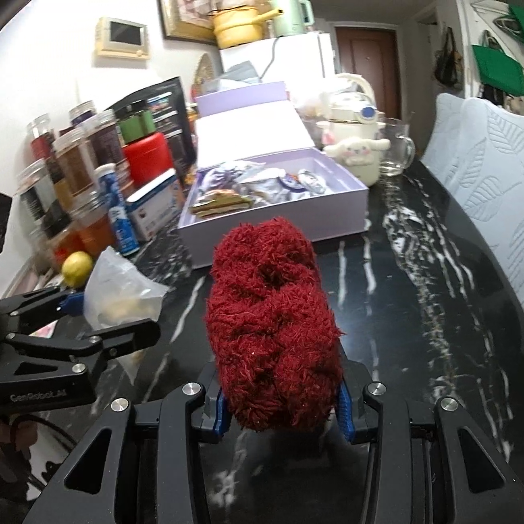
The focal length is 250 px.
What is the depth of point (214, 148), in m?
0.435
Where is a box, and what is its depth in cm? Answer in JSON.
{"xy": [153, 204], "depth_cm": 36.0}
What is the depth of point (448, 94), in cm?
62.3
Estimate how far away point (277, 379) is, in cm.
7.0
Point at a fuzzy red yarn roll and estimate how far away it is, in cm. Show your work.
Pixel: (272, 330)
Opposite edges: (211, 343), (332, 312)
Span in pixels = √((332 − 211)² + (343 − 312)²) = 125 px
Actual span ≈ 4.2 cm
Depth = focal length × actual span ÷ span in pixels = 250 × 4.2 ÷ 125 = 8.4 cm
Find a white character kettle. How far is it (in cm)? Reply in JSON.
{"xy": [353, 126], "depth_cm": 31.4}
